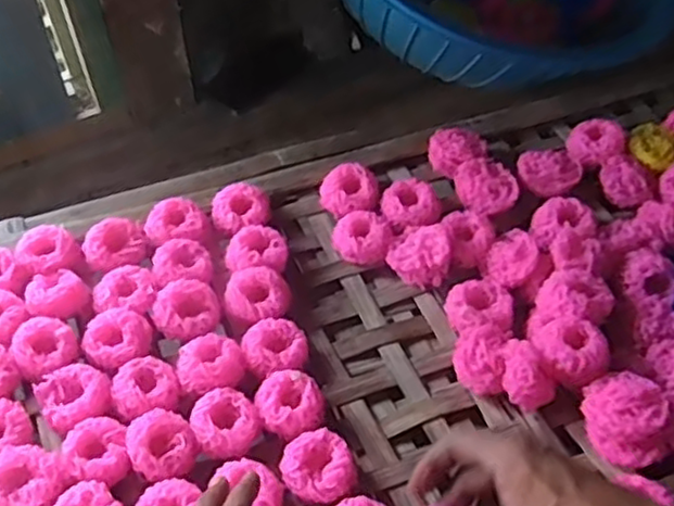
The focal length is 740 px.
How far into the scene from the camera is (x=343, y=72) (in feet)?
3.40

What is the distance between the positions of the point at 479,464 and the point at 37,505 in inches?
11.94

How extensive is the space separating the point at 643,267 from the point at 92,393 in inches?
17.65

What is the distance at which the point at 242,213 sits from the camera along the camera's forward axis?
0.67 m

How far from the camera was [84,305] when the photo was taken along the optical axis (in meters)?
0.62

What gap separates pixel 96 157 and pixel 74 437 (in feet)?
1.54

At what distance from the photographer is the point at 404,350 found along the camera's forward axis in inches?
24.33

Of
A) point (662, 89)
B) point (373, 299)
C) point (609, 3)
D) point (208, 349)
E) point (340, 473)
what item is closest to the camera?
point (340, 473)

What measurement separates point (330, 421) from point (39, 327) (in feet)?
0.80

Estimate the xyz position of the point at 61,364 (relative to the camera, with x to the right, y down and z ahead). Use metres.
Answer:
(-0.223, 0.090, 0.575)

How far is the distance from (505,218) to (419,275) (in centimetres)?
11.3

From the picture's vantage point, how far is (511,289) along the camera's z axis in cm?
63.6

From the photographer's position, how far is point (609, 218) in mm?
702

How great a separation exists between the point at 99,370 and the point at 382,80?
0.63 m

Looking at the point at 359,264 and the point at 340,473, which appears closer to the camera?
the point at 340,473

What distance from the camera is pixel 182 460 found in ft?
1.74

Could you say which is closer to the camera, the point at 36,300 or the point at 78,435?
the point at 78,435

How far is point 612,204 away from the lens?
27.69 inches

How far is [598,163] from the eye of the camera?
71.2cm

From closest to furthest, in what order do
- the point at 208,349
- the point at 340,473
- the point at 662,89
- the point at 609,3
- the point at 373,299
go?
1. the point at 340,473
2. the point at 208,349
3. the point at 373,299
4. the point at 662,89
5. the point at 609,3

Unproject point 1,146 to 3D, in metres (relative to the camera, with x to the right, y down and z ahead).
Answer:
(-0.401, -0.126, 0.851)

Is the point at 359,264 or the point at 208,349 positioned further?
the point at 359,264

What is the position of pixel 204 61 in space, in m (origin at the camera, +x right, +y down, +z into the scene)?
(-0.174, -0.246, 0.952)
